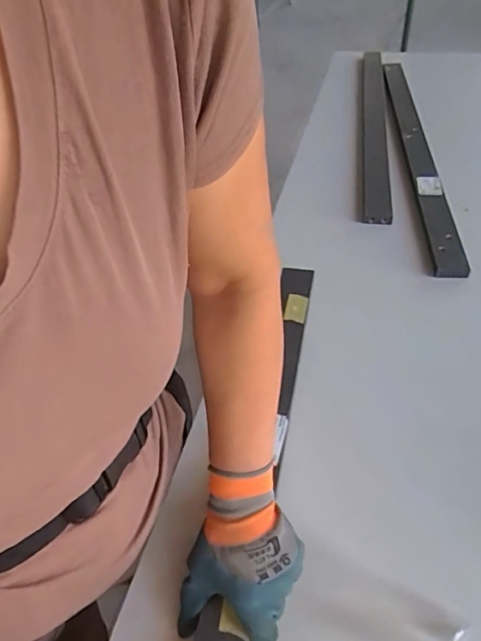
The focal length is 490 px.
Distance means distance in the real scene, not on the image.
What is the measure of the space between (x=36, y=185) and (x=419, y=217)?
2.823 ft

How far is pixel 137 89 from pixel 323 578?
0.486 metres

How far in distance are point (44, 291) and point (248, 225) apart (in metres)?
0.183

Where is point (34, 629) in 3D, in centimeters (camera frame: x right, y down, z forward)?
(-15.8, 23.7, 37.6)

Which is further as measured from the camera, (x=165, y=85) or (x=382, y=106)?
(x=382, y=106)

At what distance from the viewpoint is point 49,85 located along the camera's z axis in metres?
0.184

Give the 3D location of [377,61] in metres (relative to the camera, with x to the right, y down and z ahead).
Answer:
(0.419, -0.794, 1.501)

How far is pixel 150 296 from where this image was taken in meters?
0.255

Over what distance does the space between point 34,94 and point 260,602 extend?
1.386 ft

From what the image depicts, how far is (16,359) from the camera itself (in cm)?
21.8

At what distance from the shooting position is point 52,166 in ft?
0.643

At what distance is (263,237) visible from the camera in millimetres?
376

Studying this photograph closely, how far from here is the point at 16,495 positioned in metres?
0.256

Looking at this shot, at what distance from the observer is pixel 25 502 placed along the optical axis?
268 mm

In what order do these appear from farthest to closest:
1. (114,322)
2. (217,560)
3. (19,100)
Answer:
(217,560)
(114,322)
(19,100)

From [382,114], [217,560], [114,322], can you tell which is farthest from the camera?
[382,114]

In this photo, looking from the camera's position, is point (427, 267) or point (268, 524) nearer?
point (268, 524)

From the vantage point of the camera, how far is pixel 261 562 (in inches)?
17.46

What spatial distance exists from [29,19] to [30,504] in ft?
0.778

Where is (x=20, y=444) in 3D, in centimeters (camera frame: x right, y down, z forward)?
(-10.6, 6.0, 23.6)

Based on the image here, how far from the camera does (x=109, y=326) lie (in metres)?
0.242

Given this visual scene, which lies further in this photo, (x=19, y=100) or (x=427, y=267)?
(x=427, y=267)

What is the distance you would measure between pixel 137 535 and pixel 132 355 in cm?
23.3
